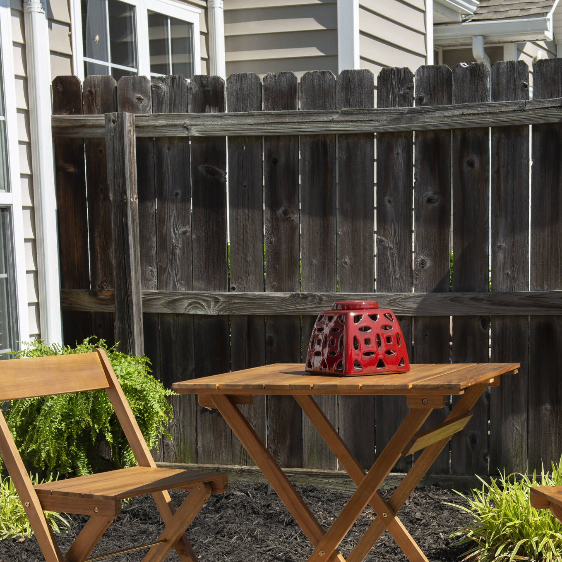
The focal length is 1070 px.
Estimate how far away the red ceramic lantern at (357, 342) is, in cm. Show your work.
Opposite edges: (305, 356), (408, 356)
Real span: about 30.5 cm
Apparent span = 408 - 305 = 103 px
Distance from the camera = focal length * real span / apparent span = 1070 * 30.5 / 103 = 316.8 cm
